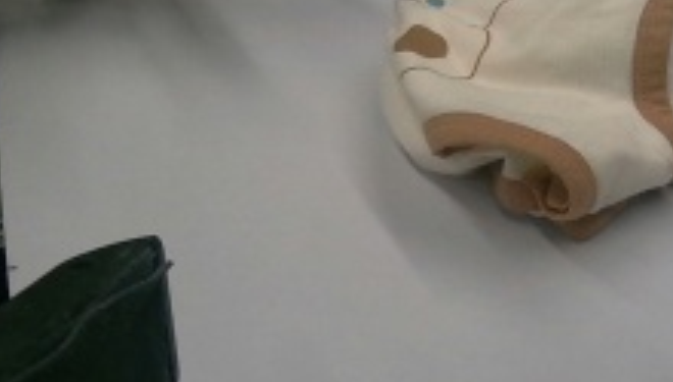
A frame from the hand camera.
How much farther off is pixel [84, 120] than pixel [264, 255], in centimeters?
7.9 centimetres

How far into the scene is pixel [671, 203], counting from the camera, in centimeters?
23.2 centimetres

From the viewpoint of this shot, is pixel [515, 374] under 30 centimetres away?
yes

